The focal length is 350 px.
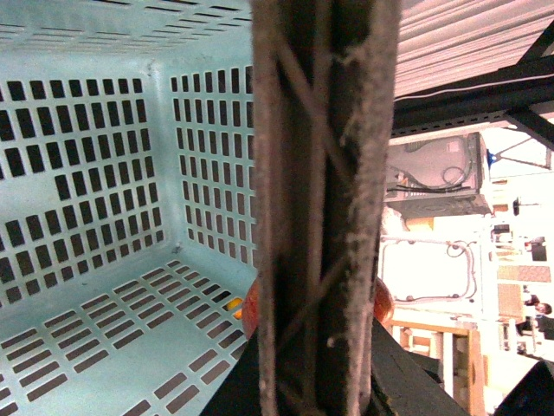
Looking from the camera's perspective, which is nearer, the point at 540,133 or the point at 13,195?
the point at 13,195

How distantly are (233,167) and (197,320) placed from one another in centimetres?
13.8

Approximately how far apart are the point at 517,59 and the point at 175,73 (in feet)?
2.26

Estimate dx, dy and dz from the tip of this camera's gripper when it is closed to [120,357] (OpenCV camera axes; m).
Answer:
(-0.131, 0.093, 0.167)

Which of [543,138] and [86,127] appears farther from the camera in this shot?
[543,138]

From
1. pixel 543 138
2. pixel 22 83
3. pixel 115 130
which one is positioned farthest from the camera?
pixel 543 138

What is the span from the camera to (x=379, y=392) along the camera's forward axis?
0.07 meters

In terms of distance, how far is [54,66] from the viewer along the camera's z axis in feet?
0.84

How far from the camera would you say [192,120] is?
1.036 ft

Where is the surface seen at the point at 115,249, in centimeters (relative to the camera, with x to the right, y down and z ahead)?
(-15.7, 3.6, 33.4)

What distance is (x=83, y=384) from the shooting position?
0.25m

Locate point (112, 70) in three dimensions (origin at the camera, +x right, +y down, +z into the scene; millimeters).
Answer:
(-140, -119, 290)

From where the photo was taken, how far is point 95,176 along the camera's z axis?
0.997ft

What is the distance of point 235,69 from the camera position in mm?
271

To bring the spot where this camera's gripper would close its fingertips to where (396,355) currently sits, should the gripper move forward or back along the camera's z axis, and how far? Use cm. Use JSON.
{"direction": "back", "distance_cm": 3.0}

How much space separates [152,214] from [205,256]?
0.227 ft

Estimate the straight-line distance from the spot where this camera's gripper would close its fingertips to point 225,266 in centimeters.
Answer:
25.4

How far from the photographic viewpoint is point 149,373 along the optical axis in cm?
26.0

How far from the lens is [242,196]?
0.31 m

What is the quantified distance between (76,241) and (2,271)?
0.06 meters

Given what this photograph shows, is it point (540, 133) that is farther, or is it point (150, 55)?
point (540, 133)

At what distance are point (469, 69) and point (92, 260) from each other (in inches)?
29.60

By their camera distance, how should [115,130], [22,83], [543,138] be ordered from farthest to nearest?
[543,138], [115,130], [22,83]

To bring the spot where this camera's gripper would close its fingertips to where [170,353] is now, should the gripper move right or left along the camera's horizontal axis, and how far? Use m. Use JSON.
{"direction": "left", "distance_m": 0.095}

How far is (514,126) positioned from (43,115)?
0.81 meters

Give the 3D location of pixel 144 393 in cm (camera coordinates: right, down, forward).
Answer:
(-9.5, 13.1, 24.6)

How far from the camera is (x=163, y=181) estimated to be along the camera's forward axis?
0.35m
